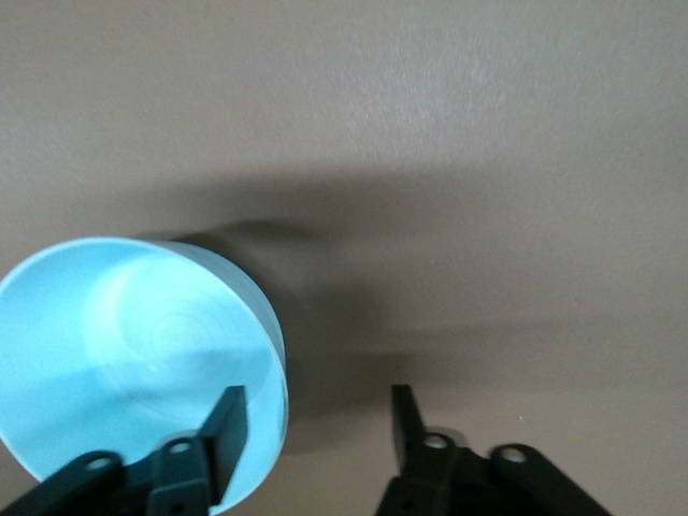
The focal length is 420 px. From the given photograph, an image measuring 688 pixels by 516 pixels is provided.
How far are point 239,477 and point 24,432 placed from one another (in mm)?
91

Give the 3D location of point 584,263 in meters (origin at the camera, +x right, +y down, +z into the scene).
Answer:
(0.100, 0.002, 0.174)

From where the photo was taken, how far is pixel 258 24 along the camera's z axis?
0.532ft

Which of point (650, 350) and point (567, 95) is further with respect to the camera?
point (650, 350)

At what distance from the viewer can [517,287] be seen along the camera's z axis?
0.585 feet

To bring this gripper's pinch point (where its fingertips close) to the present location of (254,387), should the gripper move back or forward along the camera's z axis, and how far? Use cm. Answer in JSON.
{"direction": "forward", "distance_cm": 3.2}

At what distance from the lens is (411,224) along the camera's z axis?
0.17 m

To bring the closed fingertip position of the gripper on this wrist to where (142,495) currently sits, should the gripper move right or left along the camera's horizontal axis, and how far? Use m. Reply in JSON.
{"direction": "left", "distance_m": 0.040}

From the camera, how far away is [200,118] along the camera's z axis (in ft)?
0.56

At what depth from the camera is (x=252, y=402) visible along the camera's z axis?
19.7 cm

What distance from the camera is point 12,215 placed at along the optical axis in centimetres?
18.7

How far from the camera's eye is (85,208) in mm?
184

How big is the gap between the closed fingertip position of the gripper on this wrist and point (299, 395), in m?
0.04

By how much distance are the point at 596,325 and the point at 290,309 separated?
13.4cm

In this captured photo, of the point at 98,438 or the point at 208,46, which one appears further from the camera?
the point at 98,438

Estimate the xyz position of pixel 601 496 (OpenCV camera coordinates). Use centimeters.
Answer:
(12.3, 11.4, 19.9)

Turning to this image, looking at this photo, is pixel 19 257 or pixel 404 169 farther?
pixel 19 257

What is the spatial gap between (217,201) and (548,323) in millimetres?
153

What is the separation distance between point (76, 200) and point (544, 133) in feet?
0.66

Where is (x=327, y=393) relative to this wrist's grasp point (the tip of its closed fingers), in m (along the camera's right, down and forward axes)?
(0.002, 0.004, 0.033)

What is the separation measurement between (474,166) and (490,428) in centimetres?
12.1

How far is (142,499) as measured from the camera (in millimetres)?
100

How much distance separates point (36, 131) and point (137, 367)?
11.3 cm

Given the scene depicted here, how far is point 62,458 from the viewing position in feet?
0.58

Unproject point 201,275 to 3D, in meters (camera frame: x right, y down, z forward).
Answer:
(-0.064, 0.007, 0.184)
